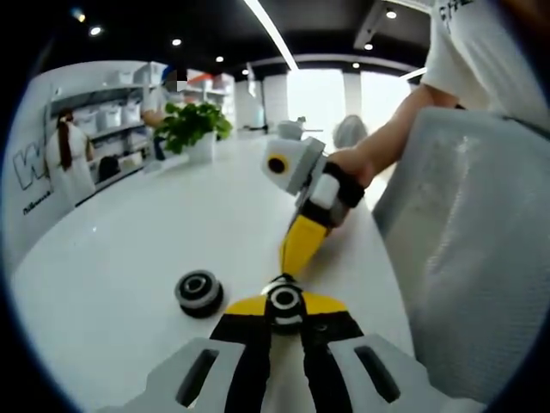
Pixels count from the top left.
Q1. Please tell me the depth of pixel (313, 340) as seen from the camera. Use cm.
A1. 6.4 cm

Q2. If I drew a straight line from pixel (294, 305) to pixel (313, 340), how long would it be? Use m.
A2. 0.050 m

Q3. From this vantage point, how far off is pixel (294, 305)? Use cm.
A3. 11.3 cm

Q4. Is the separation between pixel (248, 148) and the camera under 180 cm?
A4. yes

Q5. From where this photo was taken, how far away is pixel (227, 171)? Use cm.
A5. 54.5 cm

